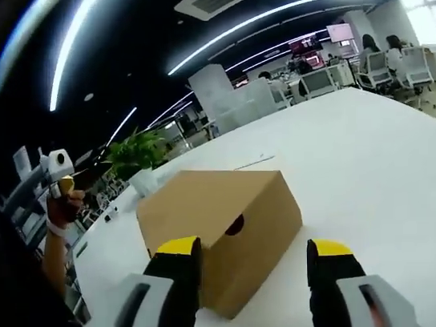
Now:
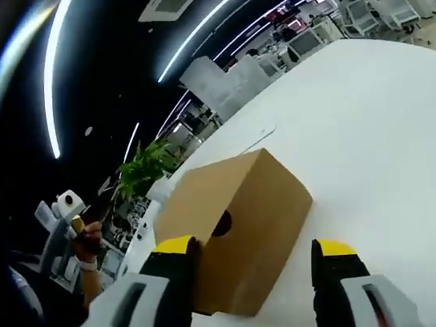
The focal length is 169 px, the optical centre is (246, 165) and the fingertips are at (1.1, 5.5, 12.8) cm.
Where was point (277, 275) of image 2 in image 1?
[261, 283]
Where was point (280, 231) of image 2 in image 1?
[272, 244]
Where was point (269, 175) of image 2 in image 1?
[279, 194]
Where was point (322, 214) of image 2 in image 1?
[309, 237]
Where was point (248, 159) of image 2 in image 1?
[262, 176]
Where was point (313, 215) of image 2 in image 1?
[301, 237]
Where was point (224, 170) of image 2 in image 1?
[231, 180]
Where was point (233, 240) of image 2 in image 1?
[231, 247]
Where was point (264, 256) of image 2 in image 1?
[254, 263]
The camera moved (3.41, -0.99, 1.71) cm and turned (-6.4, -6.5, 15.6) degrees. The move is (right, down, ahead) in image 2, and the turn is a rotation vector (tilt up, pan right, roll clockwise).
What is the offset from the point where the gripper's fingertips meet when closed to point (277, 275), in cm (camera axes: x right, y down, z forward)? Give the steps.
Same point in image 1: (261, 283)
Lens distortion: too large to triangulate
Estimated depth ≈ 14.1 cm
Right of the camera ≈ 3.1 cm
Down from the camera ≈ 11.1 cm
Offset = (right, down, depth) - fingertips = (3.1, 11.1, 14.1) - (1.1, 5.5, 12.8) = (2.0, 5.6, 1.3) cm
Would closing now pinch that exact spot? no
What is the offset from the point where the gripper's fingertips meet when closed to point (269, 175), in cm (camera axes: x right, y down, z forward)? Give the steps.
Same point in image 1: (279, 194)
Lens distortion: small
Corrected for the turn = (279, 194) rotated by (6.4, 6.5, -15.6) degrees = (303, 163)
Parallax in x = 303 - 269 = 34 px
Pixels from centre = 303 - 246 = 57 px
Depth = (focal length · move right - pixels from centre · move ahead) / parallax = (169 · 3.41 - 57 · 1.71) / 34 = (576.29 - 97.47) / 34 = 478.82 / 34 = 14.1 cm
Right of the camera = (x - centre x) · depth / focal length = (269 - 246) · 14.1 / 169 = 1.9 cm
Down from the camera = (y - centre y) · depth / focal length = (175 - 165) · 14.1 / 169 = 0.8 cm
Offset = (right, down, depth) - fingertips = (1.9, 0.8, 14.1) - (1.1, 5.5, 12.8) = (0.8, -4.7, 1.3) cm
Would closing now pinch that exact spot? no
